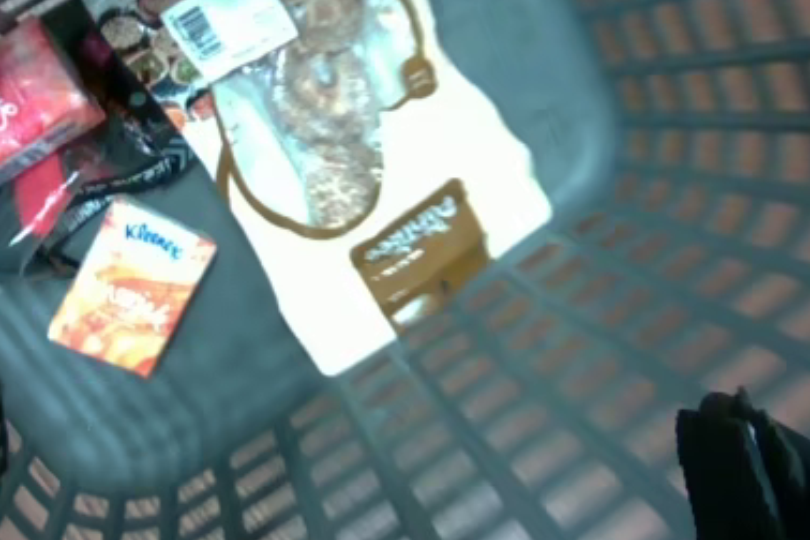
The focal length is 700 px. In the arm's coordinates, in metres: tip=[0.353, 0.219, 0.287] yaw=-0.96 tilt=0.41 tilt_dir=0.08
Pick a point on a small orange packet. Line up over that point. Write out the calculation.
Small orange packet: pixel (148, 260)
Where the gripper would land: (229, 201)
Error right in the picture ~ -0.037 m
Error up in the picture ~ -0.025 m
Picture right, in the arm's axes = (cos(yaw), sin(yaw)) = (cos(-0.96), sin(-0.96)) = (0.574, -0.819)
Picture up, in the arm's axes = (-sin(yaw), cos(yaw)) = (0.819, 0.574)
Move = error right * picture right + error up * picture up = -0.037 * (0.574, -0.819) + (-0.025) * (0.819, 0.574) = (-0.042, 0.016) m
Goal = tip + move = (0.353, 0.219) + (-0.042, 0.016) = (0.311, 0.235) m
Distance to move = sqrt((-0.042)**2 + 0.016**2) = 0.045 m
Lined up to begin with (within 0.02 m)? 0.045 >= 0.02, so no
